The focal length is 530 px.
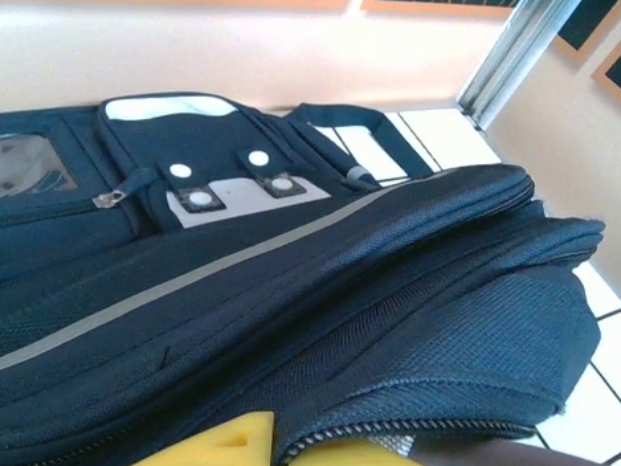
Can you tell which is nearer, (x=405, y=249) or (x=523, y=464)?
(x=523, y=464)

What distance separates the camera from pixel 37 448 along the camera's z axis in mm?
152

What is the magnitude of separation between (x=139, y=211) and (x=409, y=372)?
0.268 m

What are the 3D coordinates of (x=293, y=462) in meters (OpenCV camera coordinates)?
(-0.002, 0.032, 0.072)

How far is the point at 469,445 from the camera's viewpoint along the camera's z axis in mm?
87

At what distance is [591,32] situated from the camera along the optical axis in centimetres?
60.9

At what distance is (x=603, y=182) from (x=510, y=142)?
0.426 ft

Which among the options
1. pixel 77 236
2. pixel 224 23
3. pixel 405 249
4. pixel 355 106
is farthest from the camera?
pixel 355 106

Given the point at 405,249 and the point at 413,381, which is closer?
the point at 413,381

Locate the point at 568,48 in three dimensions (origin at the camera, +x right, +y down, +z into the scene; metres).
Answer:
(0.297, -0.212, 0.631)

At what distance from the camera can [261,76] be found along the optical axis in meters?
0.531

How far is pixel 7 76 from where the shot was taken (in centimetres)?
40.3

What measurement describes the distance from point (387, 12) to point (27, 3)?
34.0 centimetres

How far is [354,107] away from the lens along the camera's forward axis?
0.559 m

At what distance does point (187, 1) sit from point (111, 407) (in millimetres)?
374

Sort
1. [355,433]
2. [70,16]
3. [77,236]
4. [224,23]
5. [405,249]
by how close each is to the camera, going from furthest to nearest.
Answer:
[224,23] → [70,16] → [77,236] → [405,249] → [355,433]

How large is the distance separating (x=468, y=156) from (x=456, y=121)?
0.208ft

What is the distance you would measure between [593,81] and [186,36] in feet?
1.489

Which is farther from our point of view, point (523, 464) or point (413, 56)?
point (413, 56)

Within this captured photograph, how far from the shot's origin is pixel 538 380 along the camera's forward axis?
0.300 feet

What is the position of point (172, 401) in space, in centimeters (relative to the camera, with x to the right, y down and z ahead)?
(-4.2, 5.1, 15.4)

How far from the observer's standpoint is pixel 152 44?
17.57 inches

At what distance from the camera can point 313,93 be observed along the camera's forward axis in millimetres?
582
